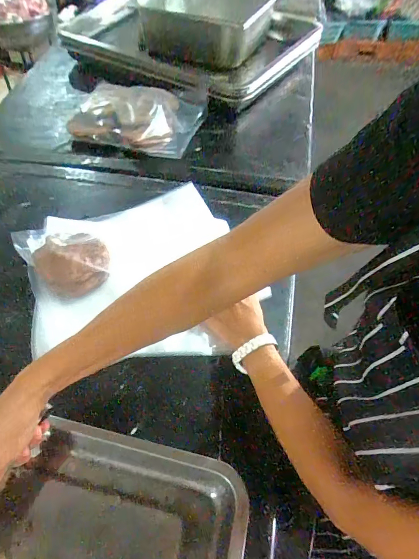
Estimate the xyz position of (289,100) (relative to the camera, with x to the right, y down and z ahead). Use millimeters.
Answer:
(196, -447, 1097)

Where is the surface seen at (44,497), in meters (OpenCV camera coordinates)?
(-0.187, 0.246, 0.334)

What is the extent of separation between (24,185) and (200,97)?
1.507 feet

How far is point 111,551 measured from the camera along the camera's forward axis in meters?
0.312

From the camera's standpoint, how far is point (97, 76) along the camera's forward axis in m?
0.979

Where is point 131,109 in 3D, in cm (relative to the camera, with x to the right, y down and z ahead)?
(-18.1, -34.9, 84.2)

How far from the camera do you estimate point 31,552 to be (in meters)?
0.298

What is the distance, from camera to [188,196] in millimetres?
648

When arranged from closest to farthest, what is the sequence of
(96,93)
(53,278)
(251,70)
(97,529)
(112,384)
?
(97,529) → (112,384) → (53,278) → (96,93) → (251,70)

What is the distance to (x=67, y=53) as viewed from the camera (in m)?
1.061

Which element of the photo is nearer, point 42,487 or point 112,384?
point 42,487

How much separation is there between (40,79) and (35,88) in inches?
1.89

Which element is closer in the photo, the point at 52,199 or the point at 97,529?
the point at 97,529

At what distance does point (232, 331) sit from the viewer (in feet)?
1.586

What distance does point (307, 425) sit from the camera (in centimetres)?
36.7

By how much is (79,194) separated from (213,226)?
0.275 m

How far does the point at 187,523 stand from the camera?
330 mm

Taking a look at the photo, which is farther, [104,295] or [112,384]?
[104,295]

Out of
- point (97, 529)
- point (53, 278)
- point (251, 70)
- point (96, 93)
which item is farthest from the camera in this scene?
point (251, 70)

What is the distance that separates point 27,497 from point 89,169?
0.605 metres

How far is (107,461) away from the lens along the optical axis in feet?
1.172

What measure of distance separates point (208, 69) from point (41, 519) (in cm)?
100.0

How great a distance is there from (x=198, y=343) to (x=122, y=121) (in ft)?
1.874
